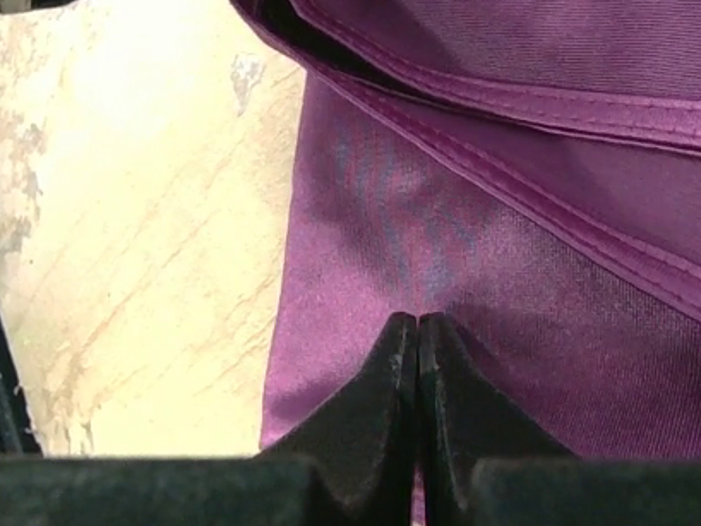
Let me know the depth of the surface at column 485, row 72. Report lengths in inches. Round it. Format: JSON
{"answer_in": 6}

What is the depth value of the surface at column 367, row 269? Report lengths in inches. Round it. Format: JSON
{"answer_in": 7}

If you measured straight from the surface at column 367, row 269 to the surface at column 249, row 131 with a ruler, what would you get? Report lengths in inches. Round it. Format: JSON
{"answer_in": 3}

